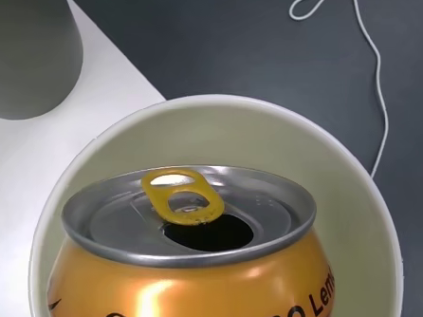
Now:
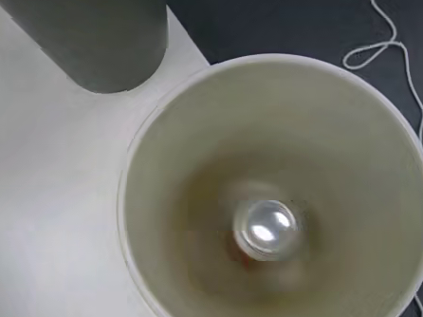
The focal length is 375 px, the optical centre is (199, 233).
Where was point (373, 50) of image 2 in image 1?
out of view
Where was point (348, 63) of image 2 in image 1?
[295, 13]
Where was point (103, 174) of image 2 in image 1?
[40, 211]
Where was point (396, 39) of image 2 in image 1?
out of view
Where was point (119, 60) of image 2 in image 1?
[26, 86]
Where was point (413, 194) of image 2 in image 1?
[371, 236]
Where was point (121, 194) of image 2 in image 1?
[33, 297]
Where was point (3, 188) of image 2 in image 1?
out of view
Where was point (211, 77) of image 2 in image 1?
[111, 139]
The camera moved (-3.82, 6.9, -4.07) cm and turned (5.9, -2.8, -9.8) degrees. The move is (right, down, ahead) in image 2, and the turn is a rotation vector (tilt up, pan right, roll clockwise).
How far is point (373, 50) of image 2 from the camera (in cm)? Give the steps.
Same point in image 1: out of view, so can't triangulate
Depth by eye ≈ 121.2 cm
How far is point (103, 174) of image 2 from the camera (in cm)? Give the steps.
Same point in image 1: (40, 211)
Lens distortion: small
Corrected for the turn = (40, 211) rotated by (-5.9, 2.8, 9.8) degrees = (64, 225)
Disparity in y = 225 - 174 = 51 px
Pixels from centre = 225 - 233 = -8 px
Depth = (focal length * move down - pixels from centre * move ahead) / disparity = (375 * 6.9 - (-8) * (-4.07)) / 51 = (2587.5 - 32.56) / 51 = 2554.94 / 51 = 50.1 cm
